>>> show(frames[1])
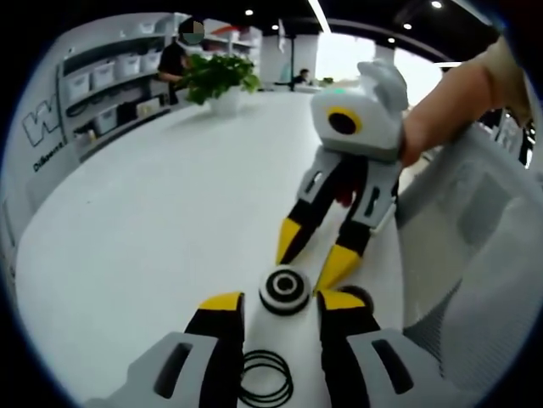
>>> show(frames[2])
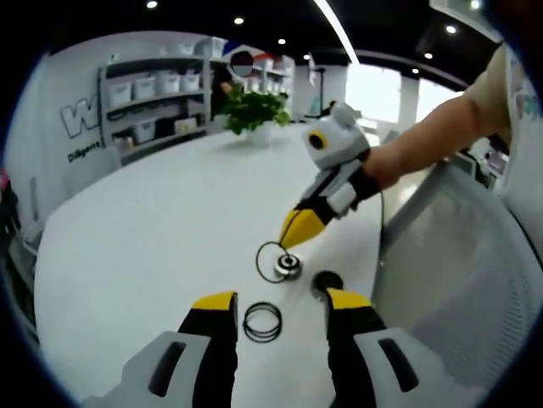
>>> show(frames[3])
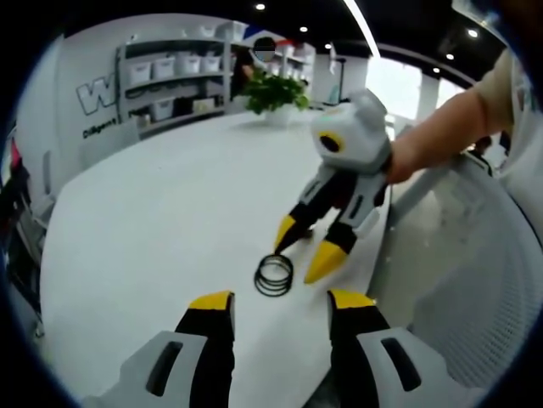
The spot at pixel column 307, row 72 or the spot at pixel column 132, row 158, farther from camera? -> the spot at pixel column 307, row 72
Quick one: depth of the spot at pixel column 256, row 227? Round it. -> 28 cm
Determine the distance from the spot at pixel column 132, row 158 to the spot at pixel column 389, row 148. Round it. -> 85 cm
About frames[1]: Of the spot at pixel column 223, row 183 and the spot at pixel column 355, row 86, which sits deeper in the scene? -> the spot at pixel column 223, row 183
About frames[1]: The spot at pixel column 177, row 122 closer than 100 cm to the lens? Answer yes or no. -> yes
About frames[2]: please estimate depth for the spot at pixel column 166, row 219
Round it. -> 35 cm
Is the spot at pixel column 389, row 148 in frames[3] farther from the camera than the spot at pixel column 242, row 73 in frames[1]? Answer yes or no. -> no
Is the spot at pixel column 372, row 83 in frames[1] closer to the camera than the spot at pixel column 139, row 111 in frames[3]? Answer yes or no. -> yes
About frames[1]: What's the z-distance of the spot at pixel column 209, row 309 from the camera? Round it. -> 8 cm
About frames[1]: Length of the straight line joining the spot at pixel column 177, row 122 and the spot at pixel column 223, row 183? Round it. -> 63 cm
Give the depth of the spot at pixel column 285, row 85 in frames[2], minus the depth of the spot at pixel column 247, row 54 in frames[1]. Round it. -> 77 cm
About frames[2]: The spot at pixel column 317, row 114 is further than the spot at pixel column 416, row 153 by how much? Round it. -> 163 cm
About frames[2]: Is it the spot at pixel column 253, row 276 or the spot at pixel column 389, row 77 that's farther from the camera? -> the spot at pixel column 389, row 77
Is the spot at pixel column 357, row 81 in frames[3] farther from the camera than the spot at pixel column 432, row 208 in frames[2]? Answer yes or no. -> yes
